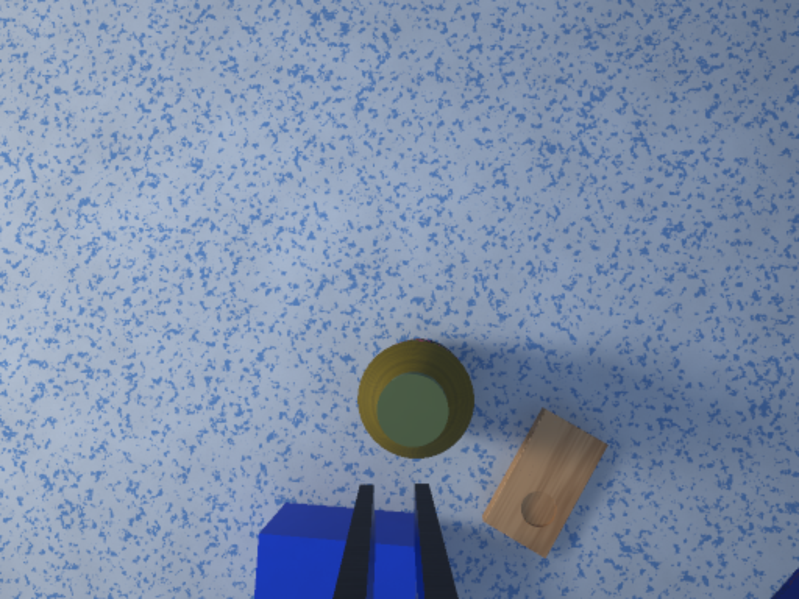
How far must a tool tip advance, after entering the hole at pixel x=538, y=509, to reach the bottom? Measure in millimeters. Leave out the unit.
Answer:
3
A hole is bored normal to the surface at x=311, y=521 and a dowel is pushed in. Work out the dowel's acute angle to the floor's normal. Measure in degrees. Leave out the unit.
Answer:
90
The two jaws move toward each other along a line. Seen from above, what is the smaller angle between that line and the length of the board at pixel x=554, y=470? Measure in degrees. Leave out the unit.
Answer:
60
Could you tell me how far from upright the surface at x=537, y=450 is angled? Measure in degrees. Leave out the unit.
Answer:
90
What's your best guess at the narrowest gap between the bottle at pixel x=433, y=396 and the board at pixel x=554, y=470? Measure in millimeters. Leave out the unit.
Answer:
46
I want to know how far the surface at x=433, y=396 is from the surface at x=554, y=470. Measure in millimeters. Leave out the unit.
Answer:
141
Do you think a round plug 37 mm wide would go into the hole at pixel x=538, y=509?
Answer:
No.
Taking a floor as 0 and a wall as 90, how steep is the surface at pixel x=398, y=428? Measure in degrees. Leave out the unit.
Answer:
0
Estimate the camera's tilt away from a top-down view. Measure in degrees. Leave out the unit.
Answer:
5
